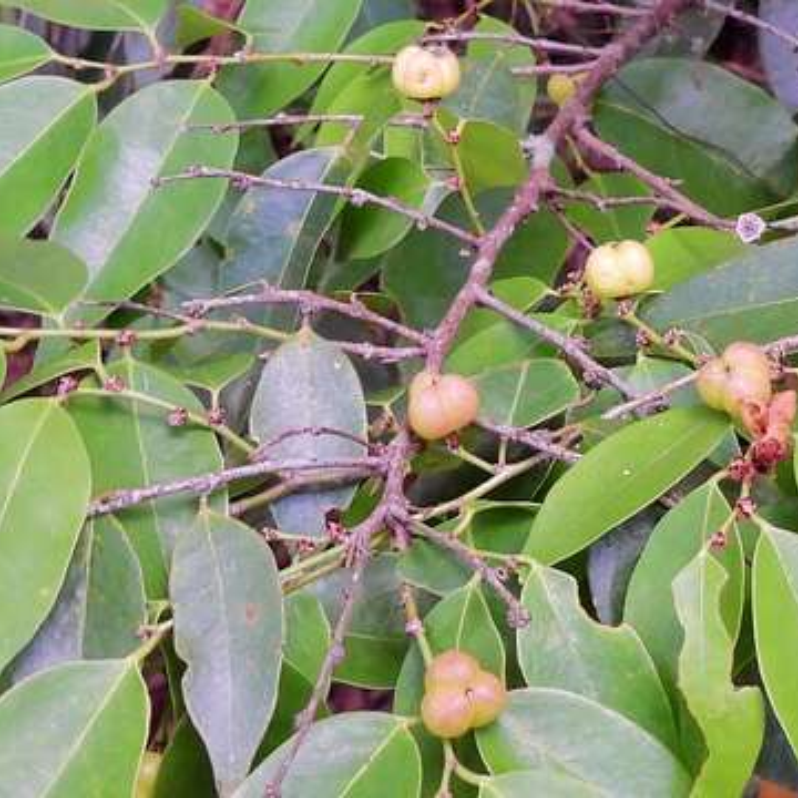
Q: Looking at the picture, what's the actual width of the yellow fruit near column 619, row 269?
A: 1.2 cm.
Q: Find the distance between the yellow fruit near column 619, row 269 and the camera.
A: 38.6 cm.
